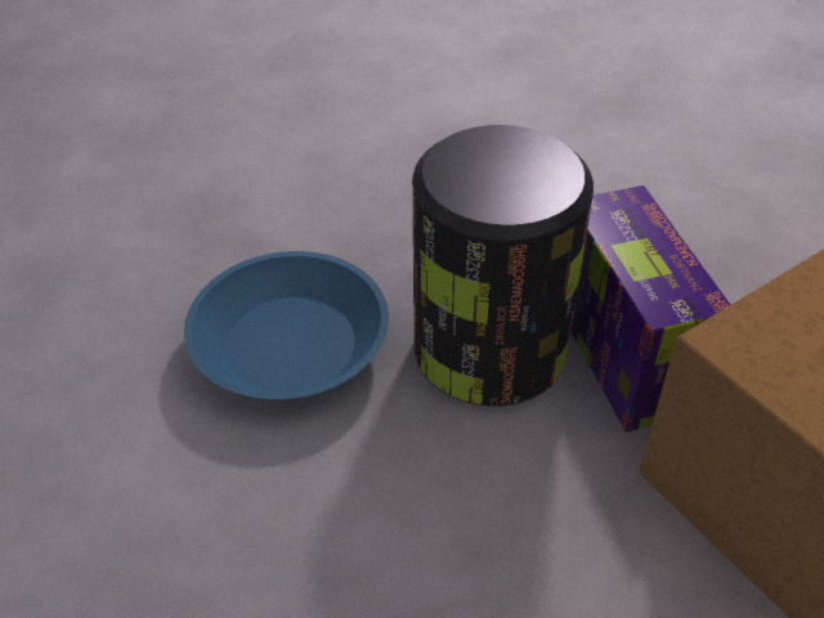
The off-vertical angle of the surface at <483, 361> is 0 degrees.
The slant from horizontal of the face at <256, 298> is 45 degrees.
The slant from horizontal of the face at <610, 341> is 90 degrees.
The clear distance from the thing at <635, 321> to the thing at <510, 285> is 0.2 inches.
